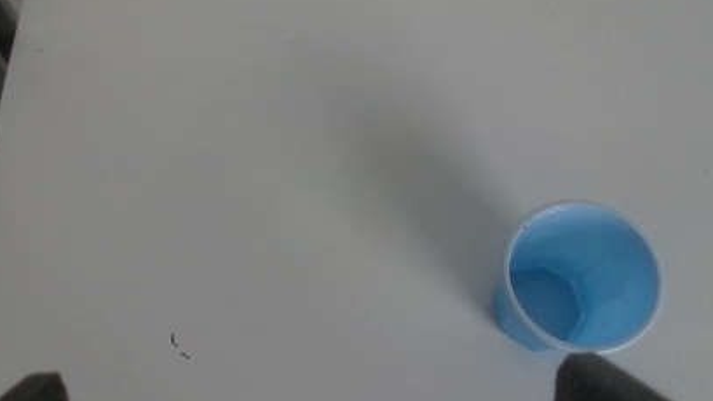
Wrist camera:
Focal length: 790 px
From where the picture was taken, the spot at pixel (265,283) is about 0.431 m away.
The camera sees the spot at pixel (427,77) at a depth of 0.482 m.
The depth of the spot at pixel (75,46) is 0.482 m.
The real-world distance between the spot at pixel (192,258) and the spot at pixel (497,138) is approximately 0.189 m.
